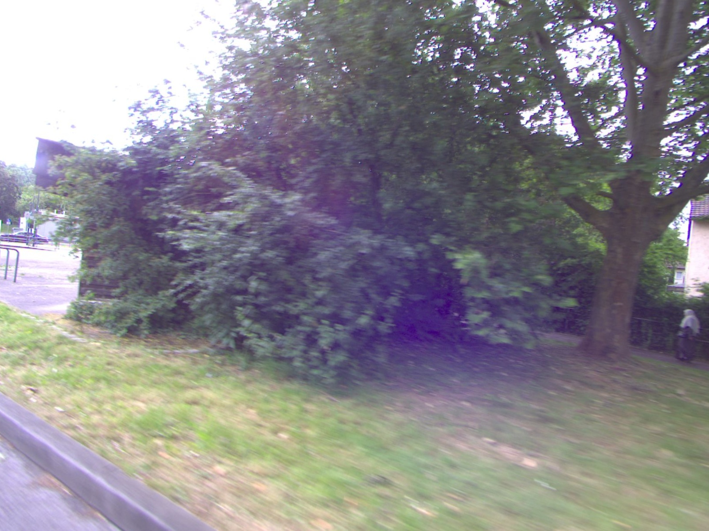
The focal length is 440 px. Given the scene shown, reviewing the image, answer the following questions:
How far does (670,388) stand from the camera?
7.37 metres

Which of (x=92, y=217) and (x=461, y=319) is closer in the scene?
(x=92, y=217)

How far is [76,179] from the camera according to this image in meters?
6.29

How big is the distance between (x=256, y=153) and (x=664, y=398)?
7.05 m

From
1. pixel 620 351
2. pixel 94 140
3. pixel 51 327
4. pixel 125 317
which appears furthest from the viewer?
pixel 620 351

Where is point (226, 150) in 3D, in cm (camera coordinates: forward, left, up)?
(724, 211, 182)

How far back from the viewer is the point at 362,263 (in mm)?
6170

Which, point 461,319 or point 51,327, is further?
point 461,319

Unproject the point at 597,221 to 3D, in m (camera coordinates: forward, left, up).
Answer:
(10.16, -5.62, 0.97)

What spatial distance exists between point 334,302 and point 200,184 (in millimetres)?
2983

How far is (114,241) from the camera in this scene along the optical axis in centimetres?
690

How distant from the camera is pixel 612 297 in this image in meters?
9.56

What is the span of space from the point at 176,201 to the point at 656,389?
7912 mm

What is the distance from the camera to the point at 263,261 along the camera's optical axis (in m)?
5.04

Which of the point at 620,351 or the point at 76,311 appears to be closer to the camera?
the point at 76,311

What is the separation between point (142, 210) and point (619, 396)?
26.0ft

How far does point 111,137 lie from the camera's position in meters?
6.43

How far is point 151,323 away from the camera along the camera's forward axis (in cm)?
684

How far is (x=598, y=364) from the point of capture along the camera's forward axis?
28.1ft

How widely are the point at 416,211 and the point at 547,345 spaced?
6.01 metres

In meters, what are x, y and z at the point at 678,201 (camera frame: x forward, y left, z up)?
(9.54, -7.04, 1.34)

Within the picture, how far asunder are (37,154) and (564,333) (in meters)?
17.7

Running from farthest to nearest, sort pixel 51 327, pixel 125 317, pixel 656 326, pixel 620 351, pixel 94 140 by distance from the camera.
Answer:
pixel 656 326 → pixel 620 351 → pixel 94 140 → pixel 125 317 → pixel 51 327
